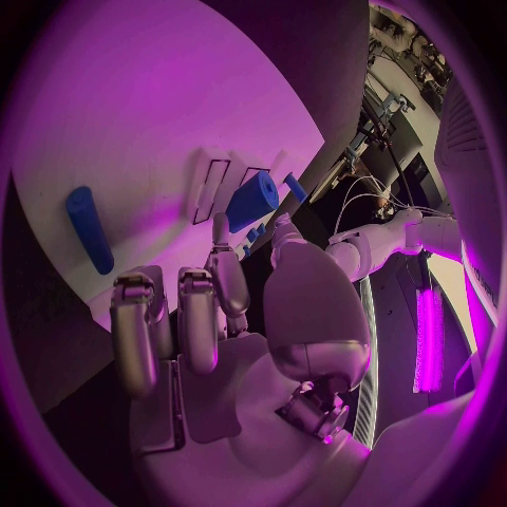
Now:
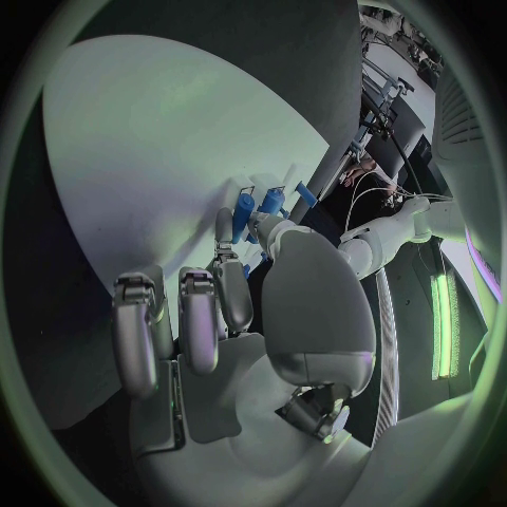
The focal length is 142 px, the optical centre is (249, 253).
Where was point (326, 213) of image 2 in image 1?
[315, 215]
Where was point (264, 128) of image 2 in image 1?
[249, 94]
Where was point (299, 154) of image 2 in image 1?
[291, 140]
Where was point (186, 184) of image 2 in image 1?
[143, 147]
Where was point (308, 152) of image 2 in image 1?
[302, 141]
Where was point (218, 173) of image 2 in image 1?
[185, 140]
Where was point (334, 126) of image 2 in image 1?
[332, 121]
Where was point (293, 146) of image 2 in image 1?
[284, 128]
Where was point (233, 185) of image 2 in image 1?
[205, 157]
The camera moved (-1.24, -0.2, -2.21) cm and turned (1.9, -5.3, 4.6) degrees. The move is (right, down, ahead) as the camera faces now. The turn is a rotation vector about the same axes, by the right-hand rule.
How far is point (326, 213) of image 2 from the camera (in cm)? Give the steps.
Same point in image 1: (315, 215)
Lens distortion: too large to triangulate
Estimated depth ≈ 212.8 cm
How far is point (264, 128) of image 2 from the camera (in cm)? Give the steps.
Same point in image 1: (249, 94)
Lens distortion: too large to triangulate
Estimated depth ≈ 9.9 cm
